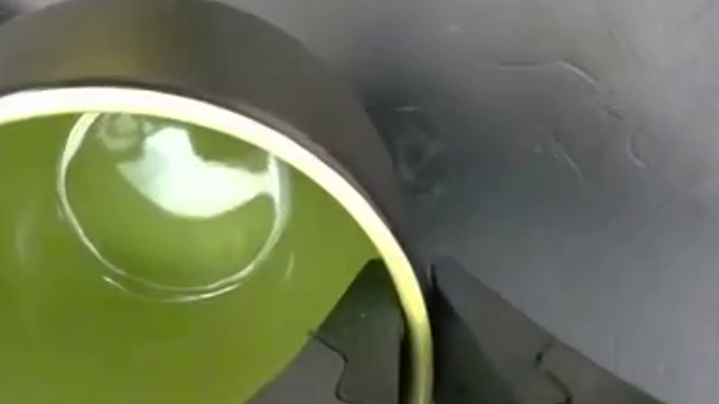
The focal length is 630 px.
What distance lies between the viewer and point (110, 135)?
15.8 cm

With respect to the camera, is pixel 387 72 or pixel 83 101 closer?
pixel 83 101

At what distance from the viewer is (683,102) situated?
0.626 ft

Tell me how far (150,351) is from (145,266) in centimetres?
2.4

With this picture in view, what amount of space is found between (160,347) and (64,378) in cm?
2.4

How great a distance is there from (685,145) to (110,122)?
0.168 meters

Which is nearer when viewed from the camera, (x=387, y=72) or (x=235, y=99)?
(x=235, y=99)

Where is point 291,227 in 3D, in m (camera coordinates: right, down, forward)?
(-0.018, 0.007, 0.161)

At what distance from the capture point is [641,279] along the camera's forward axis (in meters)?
0.206

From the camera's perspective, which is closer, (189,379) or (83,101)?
(83,101)

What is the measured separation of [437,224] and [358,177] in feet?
0.466

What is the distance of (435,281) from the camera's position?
0.309 feet

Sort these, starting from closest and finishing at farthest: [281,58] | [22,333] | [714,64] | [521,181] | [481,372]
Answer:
1. [481,372]
2. [281,58]
3. [22,333]
4. [714,64]
5. [521,181]

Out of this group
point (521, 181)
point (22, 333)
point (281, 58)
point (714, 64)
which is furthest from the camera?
point (521, 181)

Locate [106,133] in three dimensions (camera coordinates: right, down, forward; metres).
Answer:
(-0.065, -0.017, 0.157)

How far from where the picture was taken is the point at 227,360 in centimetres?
15.7

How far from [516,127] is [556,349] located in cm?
14.6

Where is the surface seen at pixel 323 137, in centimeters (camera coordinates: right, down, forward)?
(-0.5, -0.9, 8.9)

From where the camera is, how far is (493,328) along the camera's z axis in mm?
77

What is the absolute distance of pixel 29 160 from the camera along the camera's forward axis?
14.0 centimetres

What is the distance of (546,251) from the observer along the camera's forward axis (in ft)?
0.701

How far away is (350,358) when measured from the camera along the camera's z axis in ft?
0.226

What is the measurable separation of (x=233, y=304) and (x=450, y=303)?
0.314 ft
